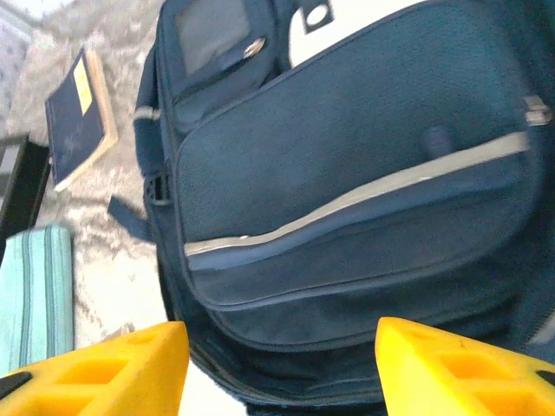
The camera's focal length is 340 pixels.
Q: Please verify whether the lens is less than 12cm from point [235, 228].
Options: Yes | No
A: No
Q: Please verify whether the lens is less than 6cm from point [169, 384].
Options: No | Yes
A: No
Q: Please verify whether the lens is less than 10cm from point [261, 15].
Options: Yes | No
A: No
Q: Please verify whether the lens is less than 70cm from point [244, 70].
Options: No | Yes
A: Yes
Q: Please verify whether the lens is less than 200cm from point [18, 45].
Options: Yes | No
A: Yes
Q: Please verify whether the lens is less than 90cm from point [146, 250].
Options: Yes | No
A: Yes
